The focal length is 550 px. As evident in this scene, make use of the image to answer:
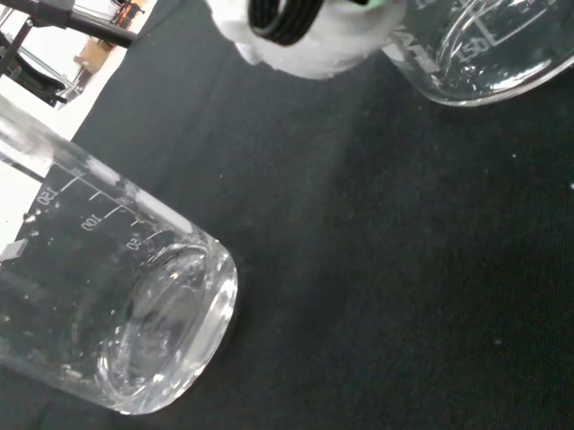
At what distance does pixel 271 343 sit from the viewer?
0.154 m

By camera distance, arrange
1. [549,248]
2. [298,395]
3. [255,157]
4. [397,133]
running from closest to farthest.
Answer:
[549,248] < [298,395] < [397,133] < [255,157]

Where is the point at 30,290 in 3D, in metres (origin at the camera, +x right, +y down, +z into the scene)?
(-0.069, 0.020, 0.147)

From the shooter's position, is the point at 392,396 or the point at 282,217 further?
the point at 282,217

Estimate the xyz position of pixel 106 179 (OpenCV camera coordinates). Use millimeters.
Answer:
(-54, -11, 161)

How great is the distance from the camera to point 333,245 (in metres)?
0.159

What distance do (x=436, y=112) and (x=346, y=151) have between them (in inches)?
1.30

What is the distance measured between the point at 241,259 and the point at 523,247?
0.099 m

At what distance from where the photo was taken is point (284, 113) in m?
0.231

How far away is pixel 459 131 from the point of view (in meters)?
0.149

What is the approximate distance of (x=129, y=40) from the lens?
608 millimetres

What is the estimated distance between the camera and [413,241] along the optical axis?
138 millimetres

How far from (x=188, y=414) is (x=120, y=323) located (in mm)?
33

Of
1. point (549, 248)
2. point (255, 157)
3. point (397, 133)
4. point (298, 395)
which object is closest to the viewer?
point (549, 248)

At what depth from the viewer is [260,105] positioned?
254mm

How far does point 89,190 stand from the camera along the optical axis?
0.155 meters

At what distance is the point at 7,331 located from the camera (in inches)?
5.80

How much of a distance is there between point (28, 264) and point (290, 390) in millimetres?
76

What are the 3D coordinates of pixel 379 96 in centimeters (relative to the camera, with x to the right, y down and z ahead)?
(3.1, -4.1, 18.6)

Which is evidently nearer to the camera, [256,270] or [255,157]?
[256,270]

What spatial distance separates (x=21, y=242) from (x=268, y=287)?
7.0cm

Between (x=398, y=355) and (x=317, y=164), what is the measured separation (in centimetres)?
8.5
